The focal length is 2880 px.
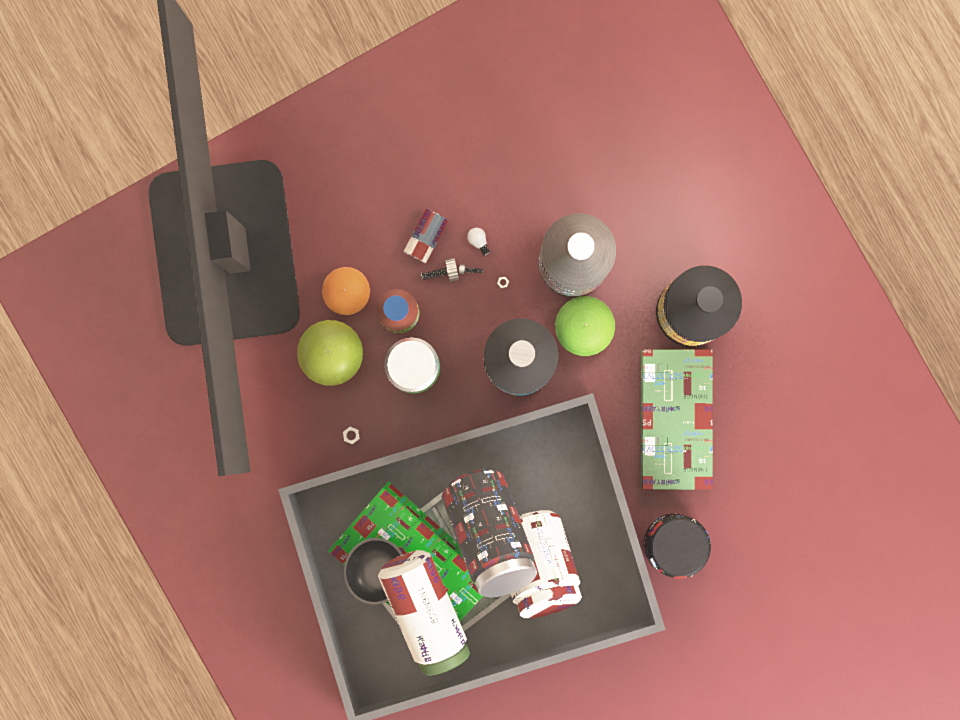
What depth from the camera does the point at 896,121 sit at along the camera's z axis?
442.4 centimetres

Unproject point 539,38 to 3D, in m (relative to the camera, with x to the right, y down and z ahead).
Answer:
(0.075, -0.406, 3.634)

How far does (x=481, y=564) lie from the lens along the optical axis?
3.421 m

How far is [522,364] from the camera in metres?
3.311

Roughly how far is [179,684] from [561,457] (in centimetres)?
103.4

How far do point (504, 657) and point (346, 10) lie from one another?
124.8cm

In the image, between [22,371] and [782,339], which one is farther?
[22,371]

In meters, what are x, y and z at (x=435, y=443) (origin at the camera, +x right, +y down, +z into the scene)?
(-0.054, 0.101, 3.500)

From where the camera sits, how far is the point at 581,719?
11.842 feet

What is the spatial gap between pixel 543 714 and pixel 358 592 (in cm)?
28.8

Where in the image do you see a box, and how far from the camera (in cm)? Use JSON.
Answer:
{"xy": [676, 419], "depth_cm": 358.2}

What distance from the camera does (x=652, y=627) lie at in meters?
3.493

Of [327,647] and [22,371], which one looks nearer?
[327,647]

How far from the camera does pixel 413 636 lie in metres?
3.464

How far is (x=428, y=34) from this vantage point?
3635 mm

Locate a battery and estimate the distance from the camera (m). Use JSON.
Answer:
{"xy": [426, 236], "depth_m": 3.594}

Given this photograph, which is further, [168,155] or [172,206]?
[168,155]

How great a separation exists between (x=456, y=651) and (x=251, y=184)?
2.116 ft

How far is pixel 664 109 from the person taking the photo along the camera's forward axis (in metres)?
3.631
